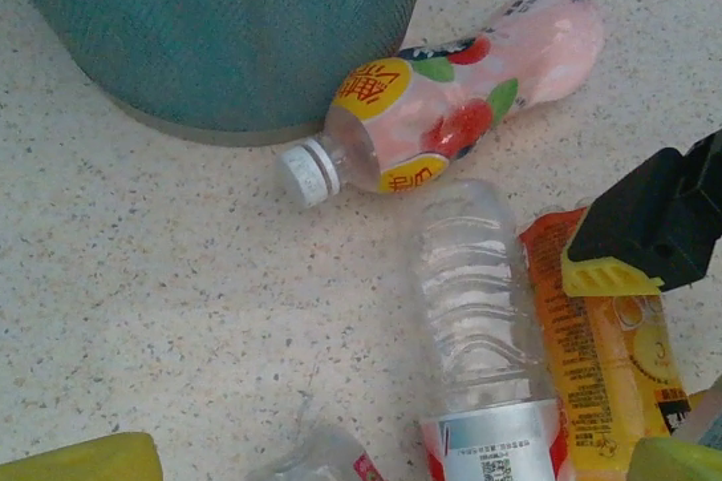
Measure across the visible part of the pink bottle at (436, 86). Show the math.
True size ≈ 5.9 cm
Edges: (418, 46), (466, 153)
Size in pixels = √((466 − 418)² + (153 − 46)²) = 117 px
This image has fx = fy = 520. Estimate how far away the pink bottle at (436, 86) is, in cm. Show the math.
Distance = focal length × true size ÷ size in pixels = 520 × 5.9 ÷ 117 = 26.2 cm
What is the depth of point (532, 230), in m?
0.271
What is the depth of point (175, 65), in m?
0.238
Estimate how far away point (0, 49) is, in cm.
30.1
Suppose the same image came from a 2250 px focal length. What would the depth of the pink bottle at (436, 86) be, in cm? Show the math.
Distance = focal length × true size ÷ size in pixels = 2250 × 5.9 ÷ 117 = 113.5 cm
